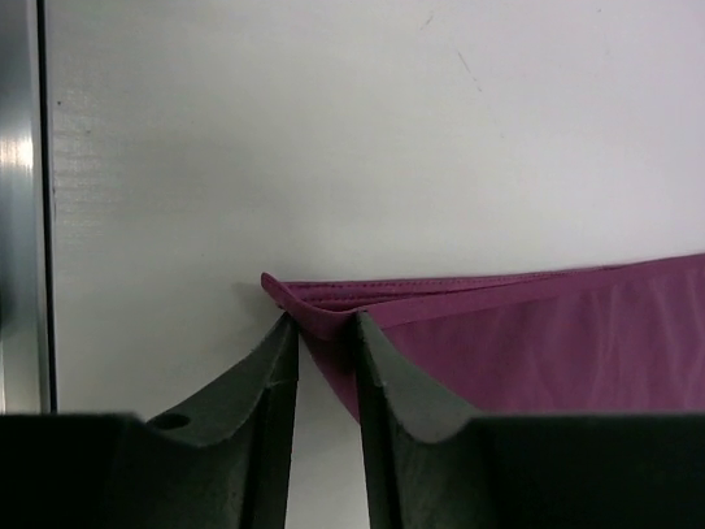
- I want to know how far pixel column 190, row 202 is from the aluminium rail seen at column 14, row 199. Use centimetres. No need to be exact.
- Close to 4 centimetres.
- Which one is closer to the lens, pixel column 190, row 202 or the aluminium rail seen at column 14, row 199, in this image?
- The aluminium rail seen at column 14, row 199 is the nearer one.
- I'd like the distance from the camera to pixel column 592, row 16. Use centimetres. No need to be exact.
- 27 centimetres from the camera.
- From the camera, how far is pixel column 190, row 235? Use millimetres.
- It's roughly 137 millimetres from the lens.
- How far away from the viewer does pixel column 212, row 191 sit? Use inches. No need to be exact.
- 6 inches.
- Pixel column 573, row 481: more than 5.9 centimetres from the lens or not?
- No.
